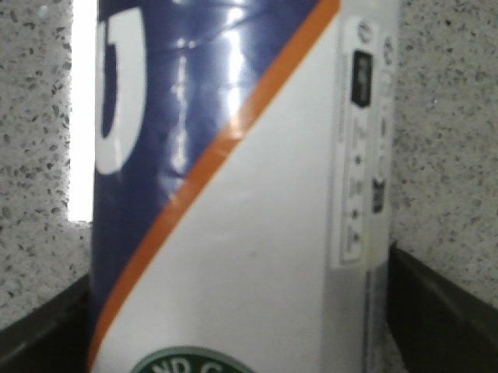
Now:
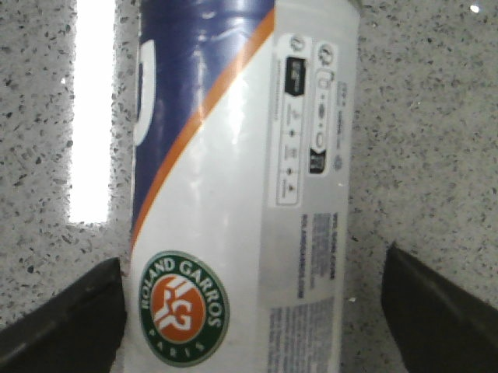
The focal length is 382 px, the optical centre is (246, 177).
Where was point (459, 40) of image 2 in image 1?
[485, 22]
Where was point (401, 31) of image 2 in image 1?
[414, 11]
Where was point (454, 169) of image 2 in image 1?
[479, 182]
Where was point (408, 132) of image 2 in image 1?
[423, 138]
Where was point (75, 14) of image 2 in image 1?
out of view
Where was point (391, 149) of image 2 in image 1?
[401, 159]
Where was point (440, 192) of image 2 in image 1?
[462, 211]
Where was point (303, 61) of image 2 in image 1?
moved
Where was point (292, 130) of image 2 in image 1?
moved
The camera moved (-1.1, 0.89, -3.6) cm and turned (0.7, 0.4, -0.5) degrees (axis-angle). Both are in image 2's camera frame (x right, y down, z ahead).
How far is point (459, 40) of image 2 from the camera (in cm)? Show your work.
Same point in image 1: (485, 22)
Lens distortion: small
Without the rotation = (485, 22) rotated by (-0.7, -0.4, 0.5) degrees = (481, 30)
Parallax in x = 481 - 459 = 22 px
Pixels from centre = 481 - 246 = 235 px
Depth = (focal length × move right - pixels from centre × move ahead) / parallax = (382 × (-1.1) - 235 × (-3.6)) / 22 = (-420.2 - (-846)) / 22 = 425.8 / 22 = 19.4 cm
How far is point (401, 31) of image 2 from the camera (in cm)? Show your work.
Same point in image 1: (414, 11)
Lens distortion: small
Without the rotation = (414, 11) rotated by (-0.7, -0.4, 0.5) degrees = (411, 18)
Parallax in y = 18 - 31 = -13 px
Pixels from centre = 18 - 177 = -159 px
Depth = (focal length × move down - pixels from centre × move ahead) / parallax = (382 × 0.89 - (-159) × (-3.6)) / (-13) = (339.98 - 572.4) / (-13) = -232.42 / (-13) = 17.9 cm
